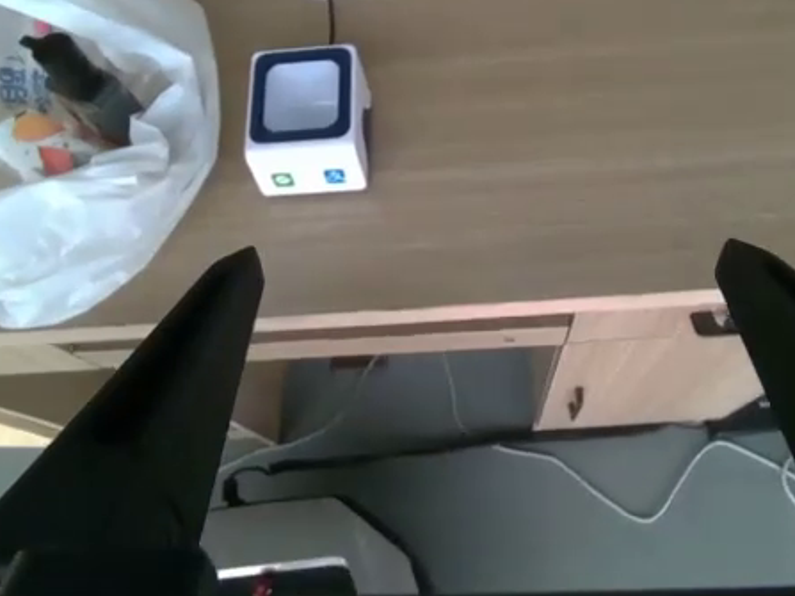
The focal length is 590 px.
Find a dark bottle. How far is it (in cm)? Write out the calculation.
Pixel: (105, 105)
Edge pixels: (65, 100), (96, 68)
Apparent size = √((96 - 65)² + (100 - 68)²) = 45 px
True size ≈ 3.5 cm
Depth = focal length · true size / apparent size = 590 · 3.5 / 45 = 45.9 cm
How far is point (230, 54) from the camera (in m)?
0.603
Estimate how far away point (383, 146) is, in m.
0.537
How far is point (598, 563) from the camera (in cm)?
102.4
